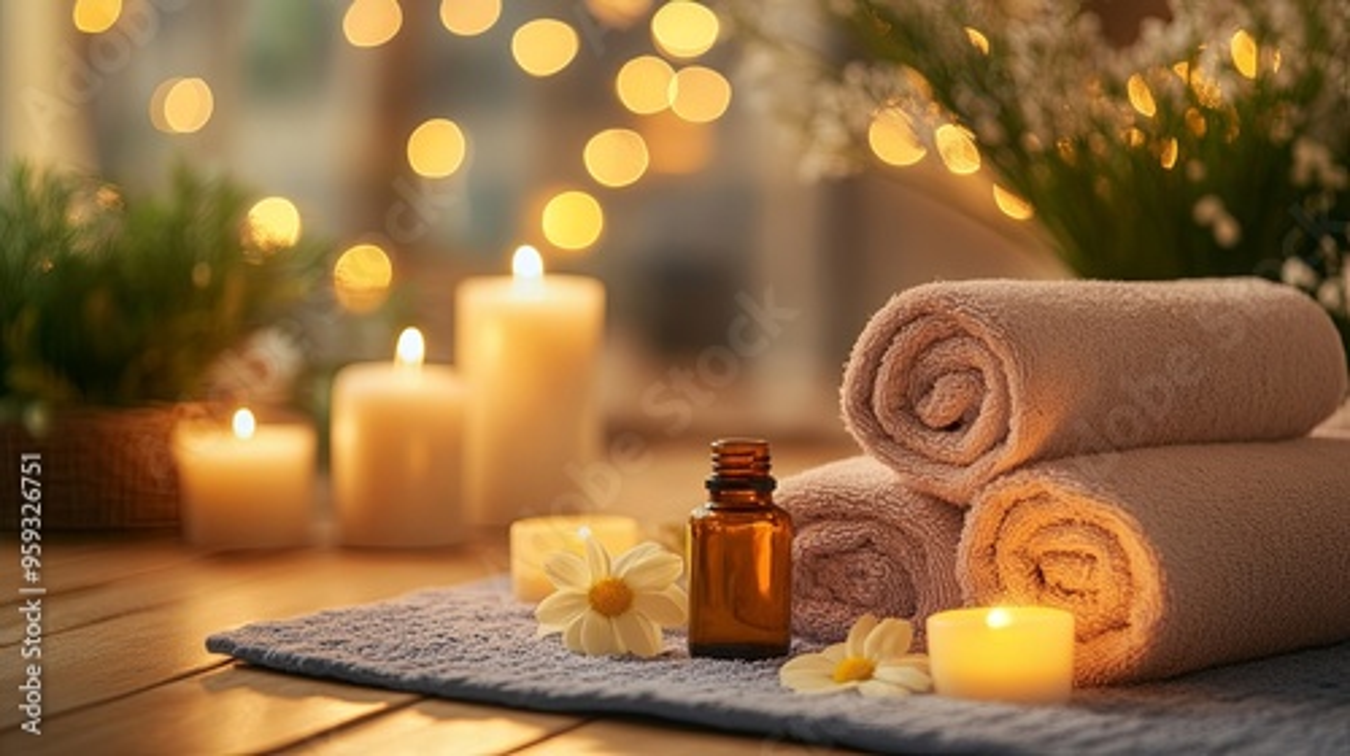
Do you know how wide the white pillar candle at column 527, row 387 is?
About 0.2 ft, judging by the image.

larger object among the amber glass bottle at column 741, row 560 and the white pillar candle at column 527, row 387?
That would be the white pillar candle.

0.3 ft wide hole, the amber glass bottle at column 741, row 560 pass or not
Yep

